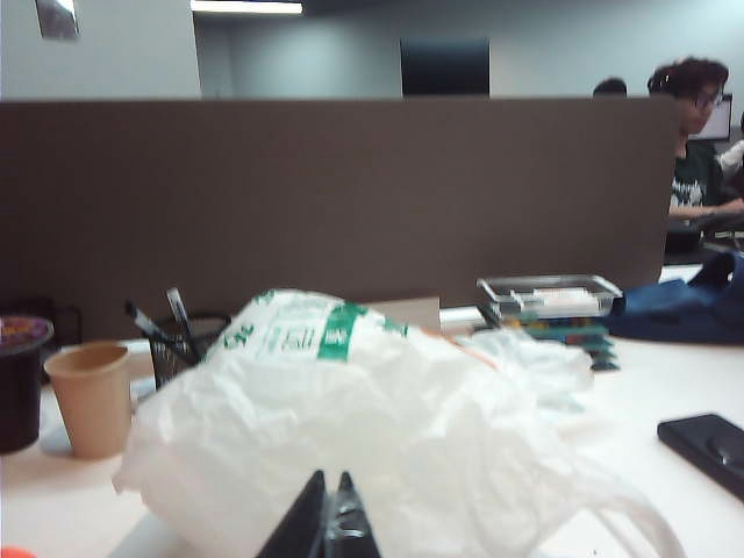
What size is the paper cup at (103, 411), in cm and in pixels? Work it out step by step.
Real span ≈ 11.4 cm
Edges: (81, 345), (117, 453)
Apparent span = √((117 - 81)² + (453 - 345)²) = 114 px
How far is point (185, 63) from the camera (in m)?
2.31
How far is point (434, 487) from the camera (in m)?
0.32
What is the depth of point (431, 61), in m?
3.92
